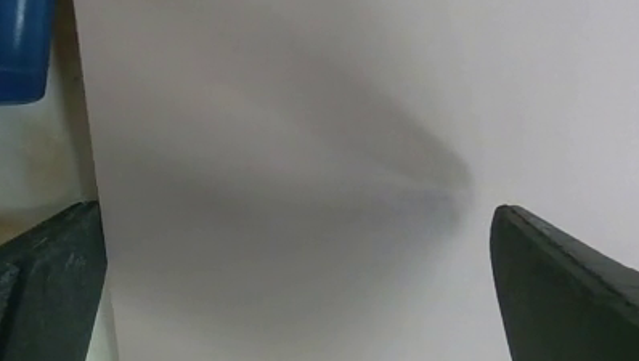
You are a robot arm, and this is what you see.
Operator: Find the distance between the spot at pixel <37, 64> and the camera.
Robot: The spot at pixel <37, 64> sits about 12.3 centimeters away.
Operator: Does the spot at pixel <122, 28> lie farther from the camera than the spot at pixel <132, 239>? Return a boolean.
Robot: False
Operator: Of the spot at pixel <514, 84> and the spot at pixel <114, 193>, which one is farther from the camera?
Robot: I think the spot at pixel <514, 84>.
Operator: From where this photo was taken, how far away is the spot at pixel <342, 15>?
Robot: It's about 14.7 centimeters away.
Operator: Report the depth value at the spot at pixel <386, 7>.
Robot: I'd estimate 14.9 centimeters.
